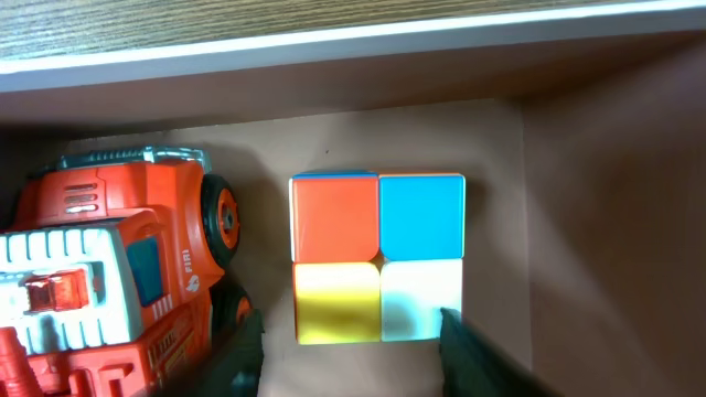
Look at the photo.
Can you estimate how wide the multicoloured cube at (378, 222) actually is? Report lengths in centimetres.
Around 4.8 centimetres.
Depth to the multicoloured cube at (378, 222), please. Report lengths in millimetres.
Around 101 millimetres.
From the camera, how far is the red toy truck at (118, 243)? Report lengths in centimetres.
Around 8.8 centimetres.
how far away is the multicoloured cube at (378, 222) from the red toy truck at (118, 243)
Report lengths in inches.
Around 2.6 inches.
